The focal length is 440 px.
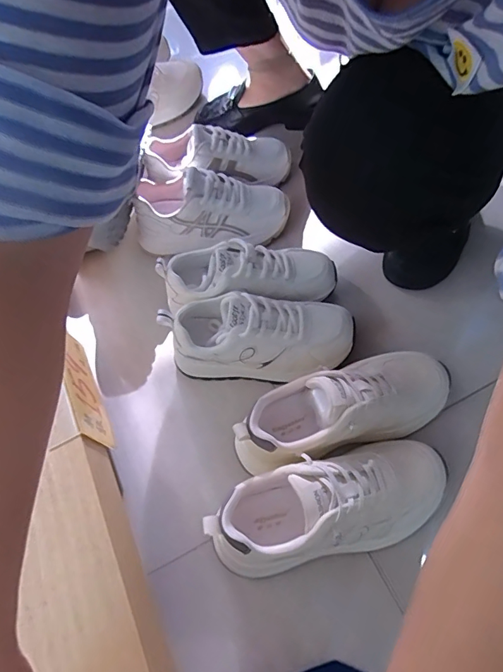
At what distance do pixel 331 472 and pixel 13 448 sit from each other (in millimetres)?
278

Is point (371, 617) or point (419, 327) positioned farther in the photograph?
point (419, 327)

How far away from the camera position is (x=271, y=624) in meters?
0.449

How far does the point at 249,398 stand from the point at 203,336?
4.08 inches

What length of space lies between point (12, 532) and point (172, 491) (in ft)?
0.929

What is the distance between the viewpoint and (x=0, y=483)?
0.245 m

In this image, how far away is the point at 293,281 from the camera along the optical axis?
569 millimetres

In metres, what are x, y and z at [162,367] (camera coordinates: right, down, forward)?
(-0.122, 0.043, 0.603)

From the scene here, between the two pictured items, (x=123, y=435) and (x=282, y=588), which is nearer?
(x=282, y=588)

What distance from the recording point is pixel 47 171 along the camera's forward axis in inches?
8.16

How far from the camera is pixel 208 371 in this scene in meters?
0.579

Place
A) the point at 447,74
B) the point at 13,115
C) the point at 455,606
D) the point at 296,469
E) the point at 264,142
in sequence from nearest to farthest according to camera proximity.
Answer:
the point at 13,115 → the point at 455,606 → the point at 447,74 → the point at 296,469 → the point at 264,142

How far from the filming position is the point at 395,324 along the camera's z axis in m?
0.572

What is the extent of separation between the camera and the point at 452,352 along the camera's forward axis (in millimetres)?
533

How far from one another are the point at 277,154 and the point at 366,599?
1.984 feet

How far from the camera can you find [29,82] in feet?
0.619

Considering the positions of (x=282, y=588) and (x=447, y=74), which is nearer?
(x=447, y=74)

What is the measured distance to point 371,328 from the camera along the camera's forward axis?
1.888 ft

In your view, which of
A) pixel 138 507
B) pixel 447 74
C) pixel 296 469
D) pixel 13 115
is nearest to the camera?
pixel 13 115

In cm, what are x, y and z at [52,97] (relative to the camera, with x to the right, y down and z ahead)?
(-8.7, -10.4, 19.4)

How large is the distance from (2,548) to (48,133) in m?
0.221

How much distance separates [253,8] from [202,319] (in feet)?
1.453

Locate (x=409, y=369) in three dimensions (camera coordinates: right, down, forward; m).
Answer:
(0.173, 0.037, 0.485)
